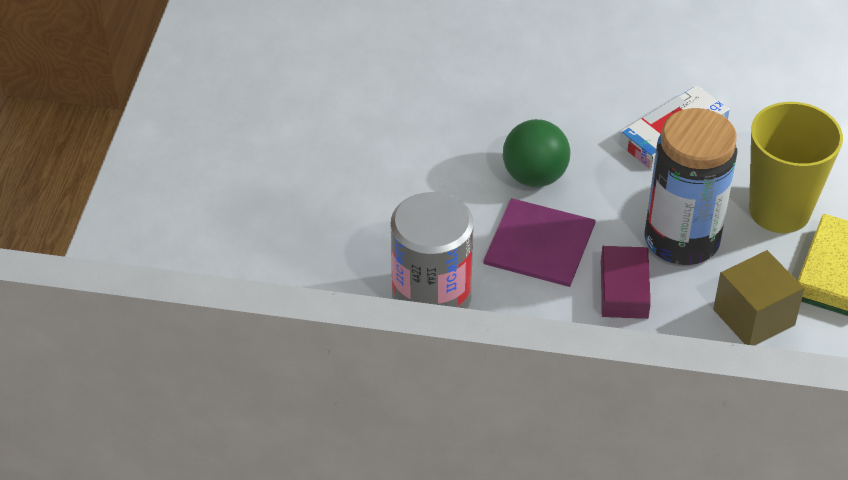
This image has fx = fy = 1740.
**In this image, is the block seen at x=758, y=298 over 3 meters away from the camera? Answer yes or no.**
No

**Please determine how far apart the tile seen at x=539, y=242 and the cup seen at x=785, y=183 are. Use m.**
0.24 meters

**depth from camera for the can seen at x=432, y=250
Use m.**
1.53 meters

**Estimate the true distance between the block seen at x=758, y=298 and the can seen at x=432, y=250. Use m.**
0.30 meters

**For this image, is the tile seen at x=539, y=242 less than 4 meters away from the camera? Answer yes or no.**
Yes

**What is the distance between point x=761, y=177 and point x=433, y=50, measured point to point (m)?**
0.41 meters

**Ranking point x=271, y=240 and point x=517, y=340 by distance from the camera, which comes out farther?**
Point x=271, y=240

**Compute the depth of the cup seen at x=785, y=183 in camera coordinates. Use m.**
1.62 meters

